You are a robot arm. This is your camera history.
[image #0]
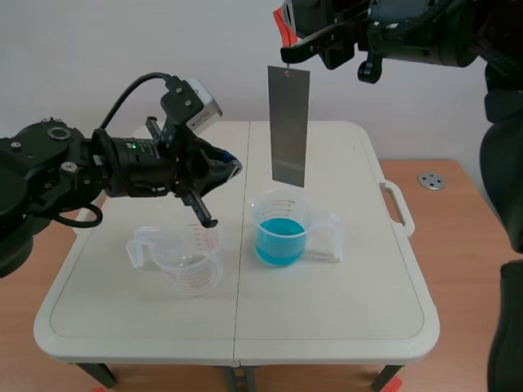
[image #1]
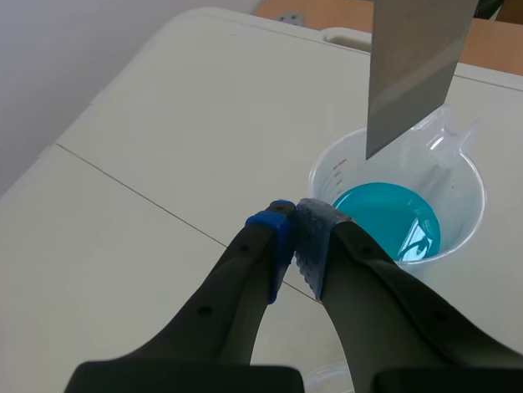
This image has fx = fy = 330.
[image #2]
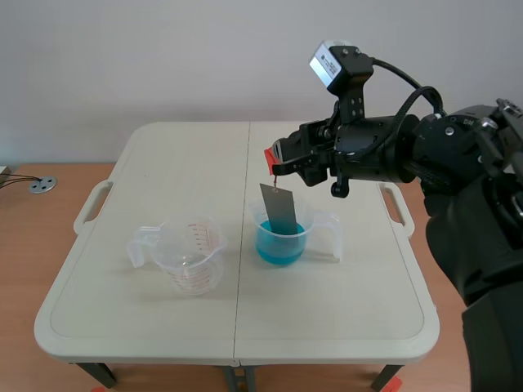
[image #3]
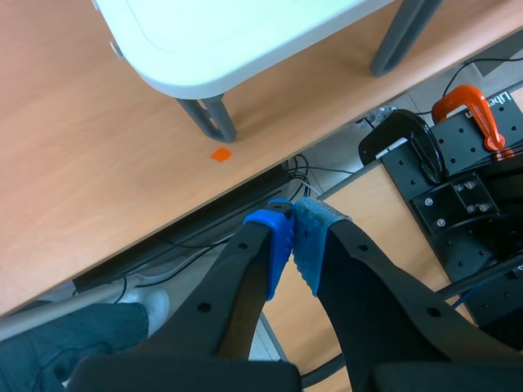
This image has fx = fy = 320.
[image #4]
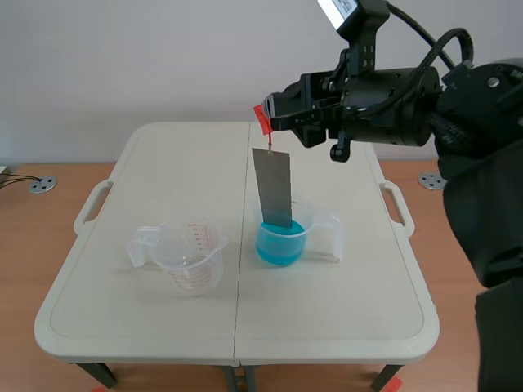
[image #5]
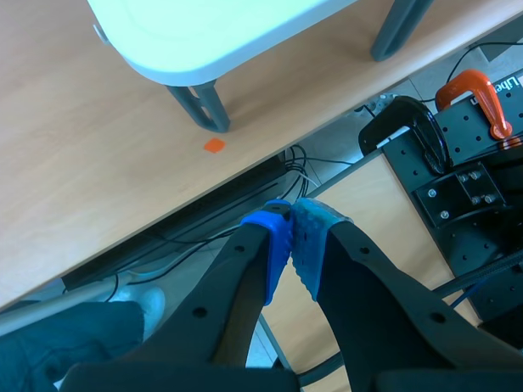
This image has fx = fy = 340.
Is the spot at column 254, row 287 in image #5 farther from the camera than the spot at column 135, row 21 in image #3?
no
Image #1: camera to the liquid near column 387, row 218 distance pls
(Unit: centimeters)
24.3 centimeters
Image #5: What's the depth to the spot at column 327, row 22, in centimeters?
46.1 centimeters
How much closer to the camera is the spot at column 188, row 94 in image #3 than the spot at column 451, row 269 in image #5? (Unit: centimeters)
16.2 centimeters
